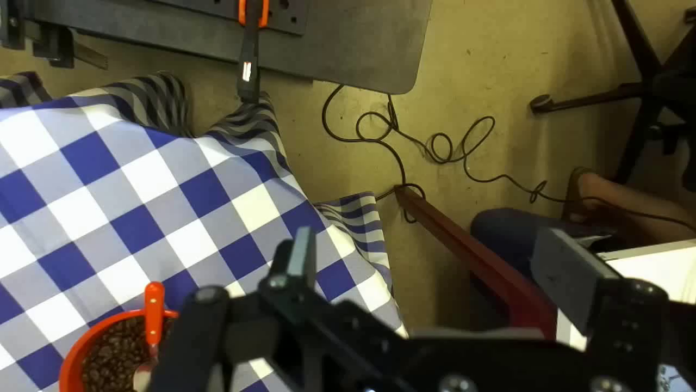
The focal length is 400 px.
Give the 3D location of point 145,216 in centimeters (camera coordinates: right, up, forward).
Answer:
(-21.8, -2.2, 43.2)

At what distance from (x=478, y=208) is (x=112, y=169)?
3.731 feet

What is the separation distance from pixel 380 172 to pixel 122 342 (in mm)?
900

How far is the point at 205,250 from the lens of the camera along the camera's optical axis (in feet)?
1.49

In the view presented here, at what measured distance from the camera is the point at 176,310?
1.508ft

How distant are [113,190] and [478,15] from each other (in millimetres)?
1118

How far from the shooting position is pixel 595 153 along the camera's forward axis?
137.0cm

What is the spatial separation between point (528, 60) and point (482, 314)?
0.86 meters

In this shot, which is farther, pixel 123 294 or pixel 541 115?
pixel 541 115

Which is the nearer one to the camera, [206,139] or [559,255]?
[559,255]

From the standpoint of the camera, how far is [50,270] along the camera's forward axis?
42.1cm

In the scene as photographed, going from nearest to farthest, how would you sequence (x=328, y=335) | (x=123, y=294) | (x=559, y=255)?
(x=328, y=335) → (x=559, y=255) → (x=123, y=294)

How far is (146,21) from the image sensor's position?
18.31 inches

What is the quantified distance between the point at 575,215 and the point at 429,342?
143.7cm

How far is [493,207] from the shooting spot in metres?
1.33

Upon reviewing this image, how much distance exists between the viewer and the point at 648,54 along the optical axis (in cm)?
111.5

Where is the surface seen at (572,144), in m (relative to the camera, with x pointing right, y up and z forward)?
(0.756, 0.174, 1.343)

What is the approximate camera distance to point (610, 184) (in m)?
1.22

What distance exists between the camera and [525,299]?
2.167ft

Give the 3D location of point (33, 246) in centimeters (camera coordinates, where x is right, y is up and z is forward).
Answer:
(-32.4, -5.2, 41.2)

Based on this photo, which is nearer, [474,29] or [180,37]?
[180,37]

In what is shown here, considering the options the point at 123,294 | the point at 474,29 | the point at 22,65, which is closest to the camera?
the point at 123,294

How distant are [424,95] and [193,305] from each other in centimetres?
117.5
